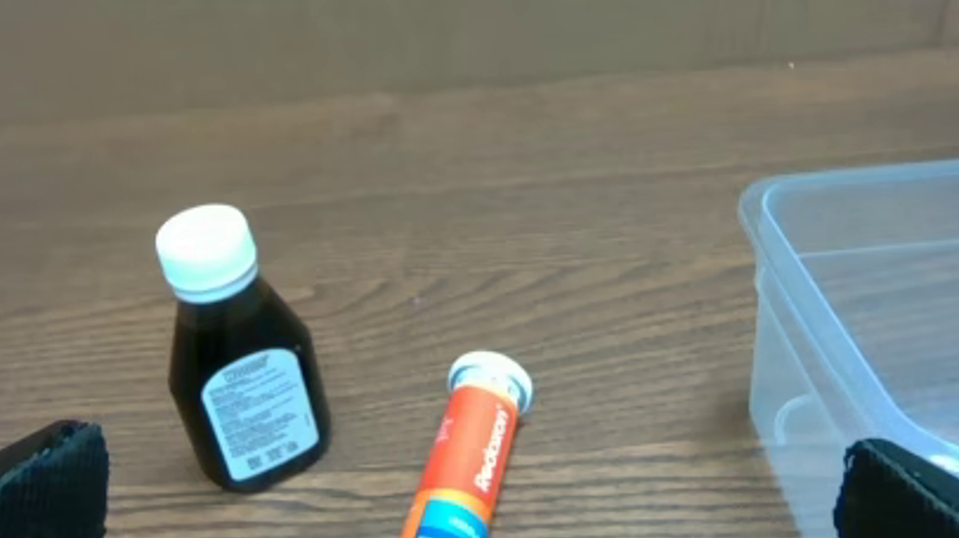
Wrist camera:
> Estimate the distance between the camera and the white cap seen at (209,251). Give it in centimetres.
From the lens, the white cap seen at (209,251) is about 25.2 cm away.
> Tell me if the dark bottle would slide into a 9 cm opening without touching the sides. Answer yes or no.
Yes
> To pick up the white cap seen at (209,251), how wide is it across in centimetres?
The real width of the white cap seen at (209,251) is roughly 2.9 cm.
